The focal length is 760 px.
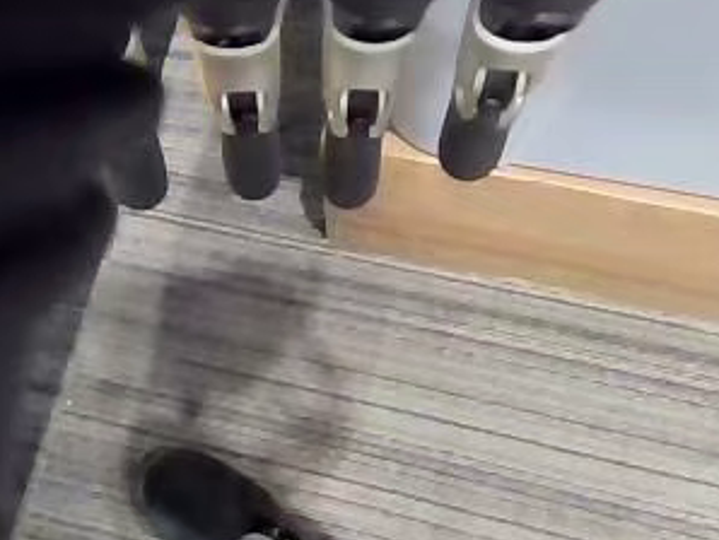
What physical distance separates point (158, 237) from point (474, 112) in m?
0.504

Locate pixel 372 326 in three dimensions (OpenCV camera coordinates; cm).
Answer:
(1.0, 4.7, 63.6)

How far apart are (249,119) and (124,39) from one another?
13.4cm

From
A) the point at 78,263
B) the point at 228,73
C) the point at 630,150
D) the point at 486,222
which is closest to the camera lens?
the point at 78,263

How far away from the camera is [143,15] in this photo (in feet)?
0.201

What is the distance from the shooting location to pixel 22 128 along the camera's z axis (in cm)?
5.2

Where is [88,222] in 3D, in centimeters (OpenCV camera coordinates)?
(-2.4, -0.4, 6.4)

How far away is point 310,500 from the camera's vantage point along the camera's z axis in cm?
60.2

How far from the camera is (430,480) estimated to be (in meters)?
0.613

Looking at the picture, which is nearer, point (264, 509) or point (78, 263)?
point (78, 263)

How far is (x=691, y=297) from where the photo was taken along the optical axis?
1.997 ft

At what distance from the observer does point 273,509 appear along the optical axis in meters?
0.595

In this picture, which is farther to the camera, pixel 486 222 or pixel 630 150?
pixel 486 222

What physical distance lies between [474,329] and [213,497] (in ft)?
0.818

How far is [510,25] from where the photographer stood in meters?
0.124

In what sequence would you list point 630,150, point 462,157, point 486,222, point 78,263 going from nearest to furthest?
point 78,263
point 462,157
point 630,150
point 486,222

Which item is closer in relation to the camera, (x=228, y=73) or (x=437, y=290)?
(x=228, y=73)

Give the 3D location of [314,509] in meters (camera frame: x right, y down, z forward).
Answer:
(-0.036, 0.189, 0.600)

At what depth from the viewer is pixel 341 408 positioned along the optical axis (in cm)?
62.0

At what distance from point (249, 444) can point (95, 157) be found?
0.570 m

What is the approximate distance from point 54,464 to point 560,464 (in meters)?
0.401

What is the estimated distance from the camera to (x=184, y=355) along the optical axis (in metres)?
0.617

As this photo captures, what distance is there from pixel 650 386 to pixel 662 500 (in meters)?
0.085
